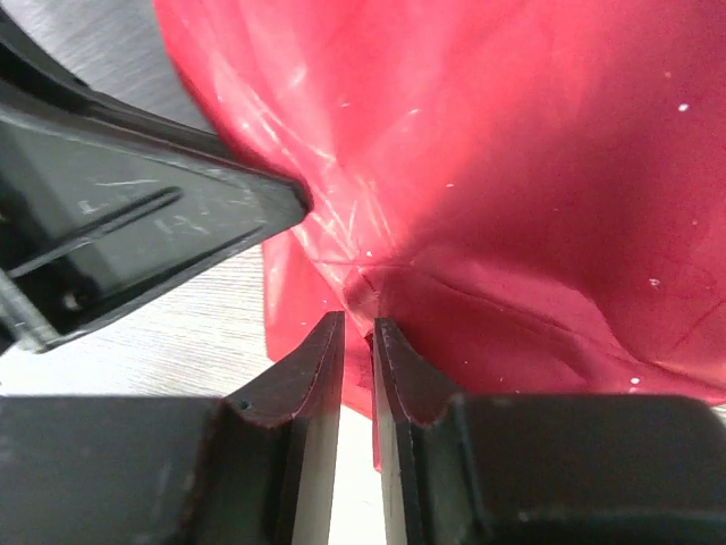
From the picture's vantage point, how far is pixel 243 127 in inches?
5.32

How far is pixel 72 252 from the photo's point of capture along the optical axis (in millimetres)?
126

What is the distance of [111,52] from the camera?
18.9cm

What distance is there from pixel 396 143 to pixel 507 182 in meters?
0.032

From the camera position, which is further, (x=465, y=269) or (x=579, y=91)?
(x=465, y=269)

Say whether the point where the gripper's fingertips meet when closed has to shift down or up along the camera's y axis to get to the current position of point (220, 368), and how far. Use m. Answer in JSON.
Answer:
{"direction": "down", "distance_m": 0.038}

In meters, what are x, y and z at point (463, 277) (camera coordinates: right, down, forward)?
(0.030, 0.002, 0.133)

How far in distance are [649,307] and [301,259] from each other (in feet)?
0.363

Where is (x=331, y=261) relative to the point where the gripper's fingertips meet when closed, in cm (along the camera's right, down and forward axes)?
(-0.9, -2.1, 0.4)

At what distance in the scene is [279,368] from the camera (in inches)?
3.75

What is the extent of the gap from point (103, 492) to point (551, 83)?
0.367ft

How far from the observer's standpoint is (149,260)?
13.4 centimetres

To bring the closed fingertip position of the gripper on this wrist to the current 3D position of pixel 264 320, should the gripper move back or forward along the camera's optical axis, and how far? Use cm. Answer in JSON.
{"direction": "forward", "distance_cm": 5.2}

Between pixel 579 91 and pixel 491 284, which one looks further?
pixel 491 284

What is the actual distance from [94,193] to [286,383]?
0.079m

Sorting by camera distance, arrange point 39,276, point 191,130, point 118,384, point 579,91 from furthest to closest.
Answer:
point 118,384 > point 191,130 > point 39,276 > point 579,91

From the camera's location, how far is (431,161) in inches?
4.81

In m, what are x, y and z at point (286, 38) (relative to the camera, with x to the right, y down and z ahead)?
(-0.022, -0.064, 0.121)

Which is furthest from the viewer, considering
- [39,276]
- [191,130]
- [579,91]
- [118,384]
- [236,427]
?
[118,384]

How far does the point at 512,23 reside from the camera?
0.101m

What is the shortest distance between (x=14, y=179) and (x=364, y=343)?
0.115 m

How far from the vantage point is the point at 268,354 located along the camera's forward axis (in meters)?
0.215

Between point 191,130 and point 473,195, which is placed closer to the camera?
point 473,195

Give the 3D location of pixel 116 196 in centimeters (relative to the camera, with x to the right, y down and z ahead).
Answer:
(-6.8, -2.1, 12.1)

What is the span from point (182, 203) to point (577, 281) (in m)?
0.112

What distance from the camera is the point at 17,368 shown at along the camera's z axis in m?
0.532

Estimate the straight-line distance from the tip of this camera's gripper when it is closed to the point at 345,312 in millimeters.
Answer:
13
